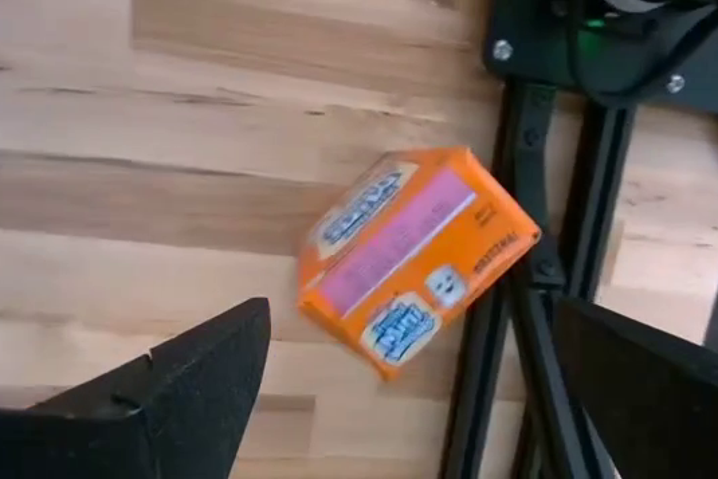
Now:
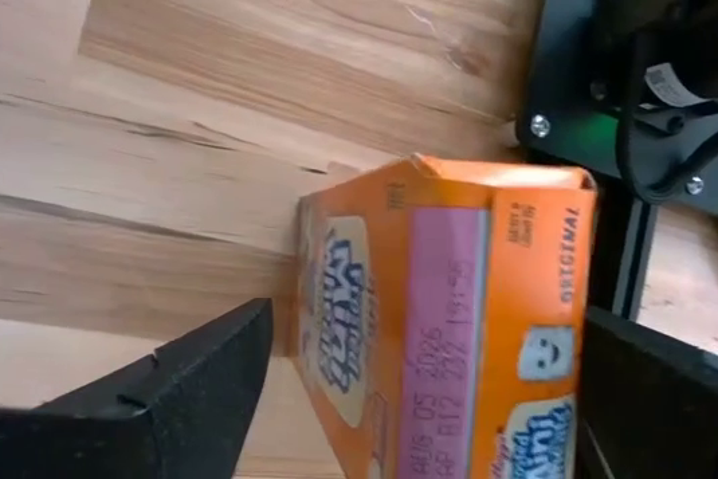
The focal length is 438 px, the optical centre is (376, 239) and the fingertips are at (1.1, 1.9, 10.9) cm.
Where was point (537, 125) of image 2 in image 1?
[499, 50]
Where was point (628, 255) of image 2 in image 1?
[602, 163]
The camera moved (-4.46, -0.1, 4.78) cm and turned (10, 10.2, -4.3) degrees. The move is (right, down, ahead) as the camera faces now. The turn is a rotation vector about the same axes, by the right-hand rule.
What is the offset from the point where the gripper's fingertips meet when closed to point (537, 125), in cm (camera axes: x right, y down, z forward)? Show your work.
Match in image 1: (499, 50)
Lens distortion: small
Corrected for the turn = (499, 50) rotated by (-10, -10.2, 4.3) degrees = (423, 146)
Disparity in x = 423 - 537 = -114 px
Pixels from centre = 423 - 376 = 47 px
Depth = (focal length × move right - pixels from centre × move ahead) / disparity = (438 × (-4.46) - 47 × 4.78) / (-114) = (-1953.48 - 224.66) / (-114) = -2178.14 / (-114) = 19.1 cm
Right of the camera = (x - centre x) × depth / focal length = (537 - 376) × 19.1 / 438 = 7.0 cm
Down from the camera = (y - centre y) × depth / focal length = (125 - 239) × 19.1 / 438 = -5.0 cm
From the fingertips = (right, down, depth) - fingertips = (7.0, -5.0, 19.1) - (1.1, 1.9, 10.9) = (5.9, -6.9, 8.2) cm
Would the fingertips close on that exact spot? no
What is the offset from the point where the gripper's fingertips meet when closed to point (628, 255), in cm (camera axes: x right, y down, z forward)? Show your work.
Match in image 1: (602, 163)
Lens distortion: small
Corrected for the turn = (602, 163) rotated by (-10, -10.2, 4.3) degrees = (511, 256)
Disparity in x = 511 - 628 = -117 px
Pixels from centre = 511 - 376 = 135 px
Depth = (focal length × move right - pixels from centre × move ahead) / disparity = (438 × (-4.46) - 135 × 4.78) / (-117) = (-1953.48 - 645.3) / (-117) = -2598.78 / (-117) = 22.2 cm
Right of the camera = (x - centre x) × depth / focal length = (628 - 376) × 22.2 / 438 = 12.8 cm
Down from the camera = (y - centre y) × depth / focal length = (255 - 239) × 22.2 / 438 = 0.8 cm
From the fingertips = (right, down, depth) - fingertips = (12.8, 0.8, 22.2) - (1.1, 1.9, 10.9) = (11.7, -1.1, 11.3) cm
Would the fingertips close on that exact spot? no
